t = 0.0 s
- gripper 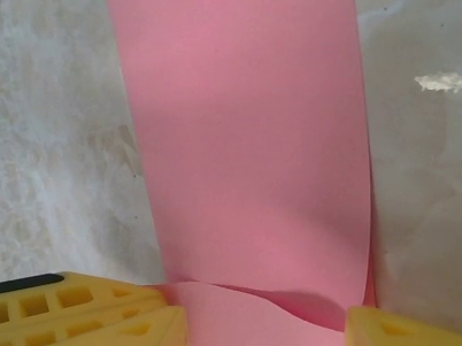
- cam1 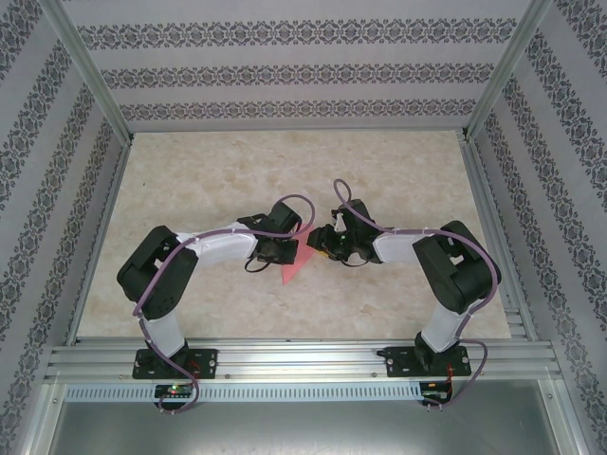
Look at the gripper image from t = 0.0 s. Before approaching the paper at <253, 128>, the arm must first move three millimetres to the left and twenty-eight millimetres up.
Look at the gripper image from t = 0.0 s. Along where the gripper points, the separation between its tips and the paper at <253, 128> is forty-one millimetres.
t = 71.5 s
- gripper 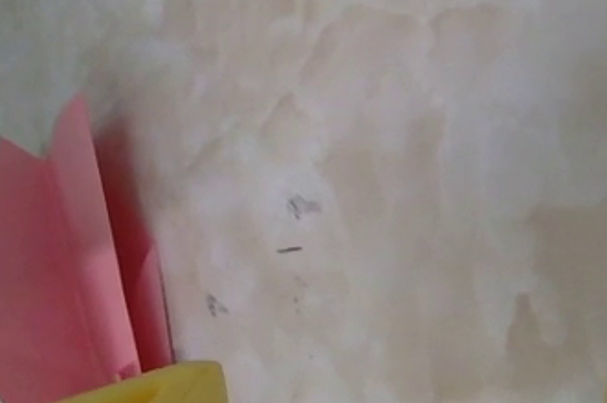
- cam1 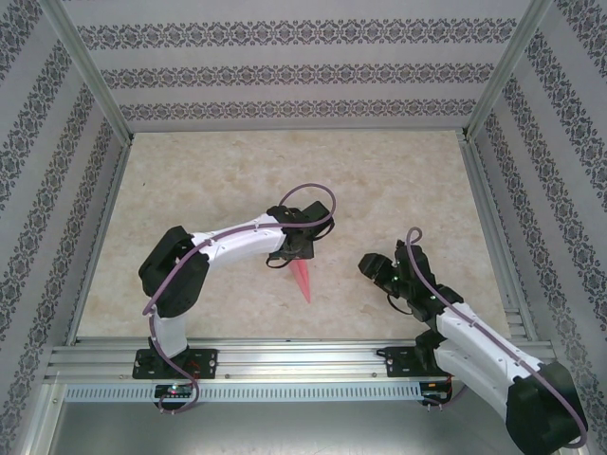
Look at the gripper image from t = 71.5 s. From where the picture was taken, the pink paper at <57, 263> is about two hundred fifty-five millimetres away.
